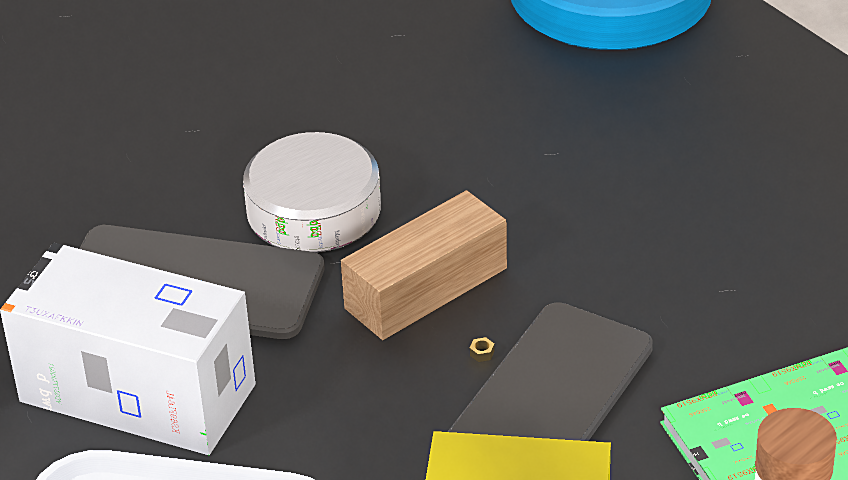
**Question:** Depth reading at the phone at (558, 377)? Measure in m. Roughly is fine. Leave out the unit.
**Answer:** 1.3

**Question:** please estimate depth for the box at (130, 347)
Measure in m. Roughly is fine. Leave out the unit.
**Answer:** 1.3

**Question:** How far away does the block at (424, 264) sit from the point where this was shot? Measure in m. Roughly is fine. Leave out the unit.
**Answer:** 1.3

**Question:** Estimate the distance from the camera to the nut at (482, 345). Measure in m. Roughly is fine. Leave out the unit.
**Answer:** 1.3

